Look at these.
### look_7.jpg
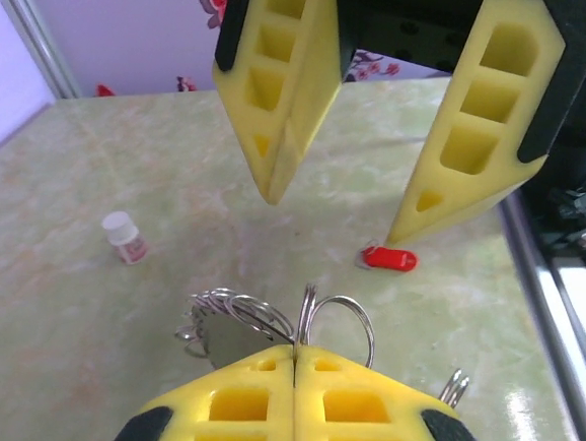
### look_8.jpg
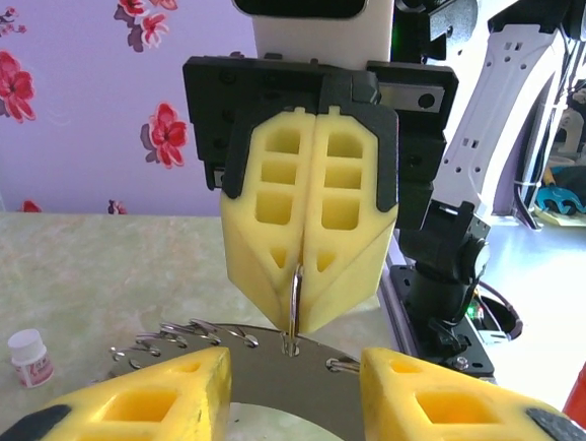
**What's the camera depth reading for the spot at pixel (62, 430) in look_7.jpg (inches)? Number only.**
11.5

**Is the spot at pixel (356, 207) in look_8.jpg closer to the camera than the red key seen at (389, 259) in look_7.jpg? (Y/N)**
Y

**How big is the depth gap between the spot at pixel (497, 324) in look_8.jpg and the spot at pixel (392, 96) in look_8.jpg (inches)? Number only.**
13.0

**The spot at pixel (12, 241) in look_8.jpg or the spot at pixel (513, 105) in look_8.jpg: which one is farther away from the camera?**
spot at pixel (12, 241) in look_8.jpg

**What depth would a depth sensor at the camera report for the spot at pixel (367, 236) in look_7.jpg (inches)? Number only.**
15.6

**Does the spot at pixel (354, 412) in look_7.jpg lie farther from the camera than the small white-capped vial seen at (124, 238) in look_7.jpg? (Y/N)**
N

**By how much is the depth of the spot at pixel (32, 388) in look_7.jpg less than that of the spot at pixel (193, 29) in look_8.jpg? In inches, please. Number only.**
13.1

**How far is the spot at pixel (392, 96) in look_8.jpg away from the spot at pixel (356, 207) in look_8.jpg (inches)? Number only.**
2.4

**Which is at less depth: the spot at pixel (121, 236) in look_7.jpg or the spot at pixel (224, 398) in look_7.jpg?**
spot at pixel (224, 398) in look_7.jpg

